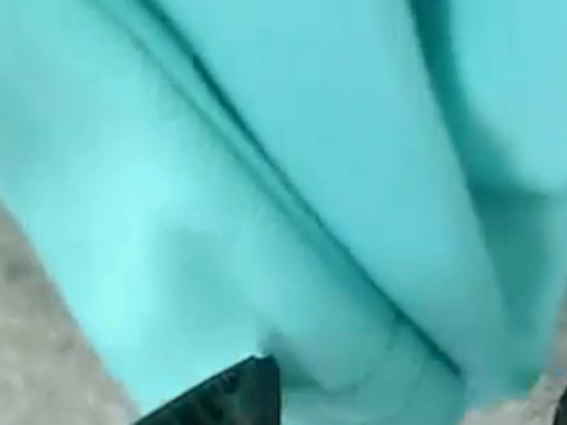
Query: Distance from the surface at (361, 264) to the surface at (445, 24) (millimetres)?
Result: Estimated: 39 mm.
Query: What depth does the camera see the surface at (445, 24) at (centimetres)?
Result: Close to 10.6 cm.
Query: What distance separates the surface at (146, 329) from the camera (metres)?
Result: Estimated at 0.144 m.
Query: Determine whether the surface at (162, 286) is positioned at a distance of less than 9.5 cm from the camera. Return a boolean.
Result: false
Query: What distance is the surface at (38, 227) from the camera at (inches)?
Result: I'd estimate 5.7 in.
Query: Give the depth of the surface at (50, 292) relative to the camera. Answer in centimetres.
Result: It's roughly 15.6 cm from the lens.
